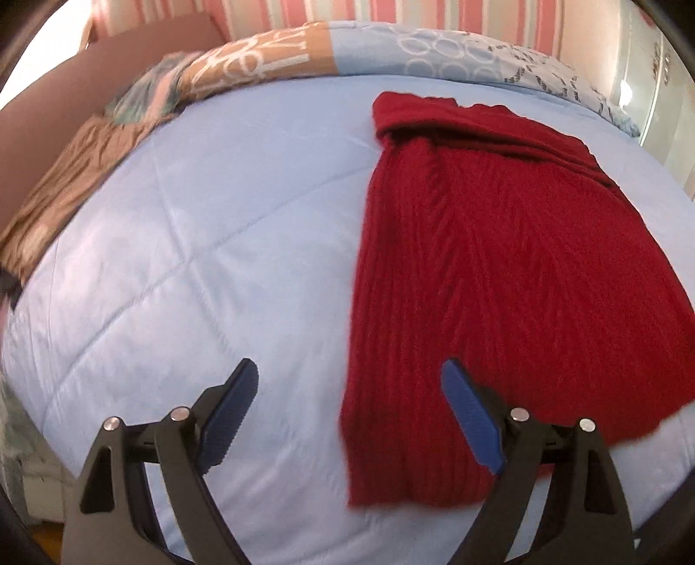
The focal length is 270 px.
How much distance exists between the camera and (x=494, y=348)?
13.9 centimetres

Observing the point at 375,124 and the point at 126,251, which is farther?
the point at 375,124

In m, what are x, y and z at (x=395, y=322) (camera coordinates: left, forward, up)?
(-0.027, 0.150, -0.021)

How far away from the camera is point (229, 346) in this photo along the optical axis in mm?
168

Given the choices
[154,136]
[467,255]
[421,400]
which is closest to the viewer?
[421,400]

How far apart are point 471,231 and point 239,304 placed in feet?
0.615

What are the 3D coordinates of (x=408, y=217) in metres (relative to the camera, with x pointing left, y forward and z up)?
(-0.048, 0.206, 0.054)

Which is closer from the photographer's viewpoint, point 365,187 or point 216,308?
point 216,308

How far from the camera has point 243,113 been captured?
47.4 cm

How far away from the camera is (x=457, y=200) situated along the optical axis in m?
0.220

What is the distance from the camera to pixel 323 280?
192mm

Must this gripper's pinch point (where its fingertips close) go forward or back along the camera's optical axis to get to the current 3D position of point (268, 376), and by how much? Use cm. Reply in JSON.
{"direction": "forward", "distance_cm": 2.6}

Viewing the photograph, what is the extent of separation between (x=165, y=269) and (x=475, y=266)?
0.266 metres

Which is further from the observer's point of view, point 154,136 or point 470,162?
point 154,136

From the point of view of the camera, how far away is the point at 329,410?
14.5 cm

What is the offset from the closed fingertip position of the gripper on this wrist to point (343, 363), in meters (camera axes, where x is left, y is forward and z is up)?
(0.003, 0.028, -0.013)

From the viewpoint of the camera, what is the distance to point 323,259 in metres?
0.202

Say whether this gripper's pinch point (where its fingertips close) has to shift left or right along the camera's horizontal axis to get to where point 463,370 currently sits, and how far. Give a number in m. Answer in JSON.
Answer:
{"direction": "right", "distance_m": 0.046}

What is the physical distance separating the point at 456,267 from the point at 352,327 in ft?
0.278

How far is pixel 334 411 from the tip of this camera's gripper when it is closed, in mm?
42

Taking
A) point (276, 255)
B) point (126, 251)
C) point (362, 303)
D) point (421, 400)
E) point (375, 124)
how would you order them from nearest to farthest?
point (421, 400), point (362, 303), point (276, 255), point (126, 251), point (375, 124)

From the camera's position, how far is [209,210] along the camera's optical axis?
0.837 ft

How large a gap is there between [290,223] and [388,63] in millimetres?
669

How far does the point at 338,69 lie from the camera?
0.588m

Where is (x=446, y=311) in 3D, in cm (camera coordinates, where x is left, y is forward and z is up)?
(-6.0, 15.6, -1.6)

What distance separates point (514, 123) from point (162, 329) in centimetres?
51.3

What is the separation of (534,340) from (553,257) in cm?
8.8
